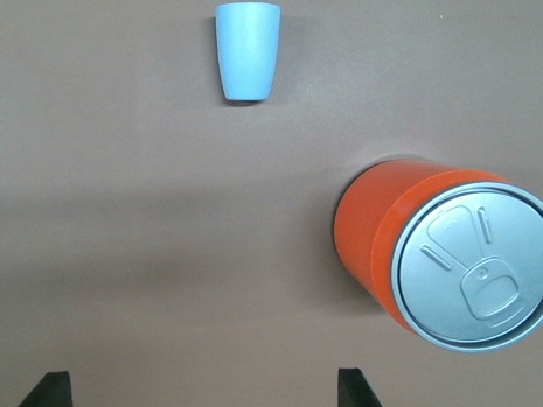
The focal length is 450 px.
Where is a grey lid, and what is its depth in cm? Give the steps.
Position in the image: (480, 257)
Opposite edges: (479, 183), (479, 350)
Span in the image = 350 − 183 = 167 px
Physical span ≈ 16.4 cm
Distance from the camera = focal length × physical span / span in the image = 450 × 16.4 / 167 = 44.2 cm
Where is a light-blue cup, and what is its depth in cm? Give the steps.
Position in the image: (246, 23)
Opposite edges: (248, 2), (248, 100)
Span in the image = 100 − 2 = 98 px
Physical span ≈ 10.9 cm
Distance from the camera = focal length × physical span / span in the image = 450 × 10.9 / 98 = 50.1 cm
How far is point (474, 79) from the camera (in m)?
0.58
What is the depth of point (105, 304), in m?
0.64
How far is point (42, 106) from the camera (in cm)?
58.8
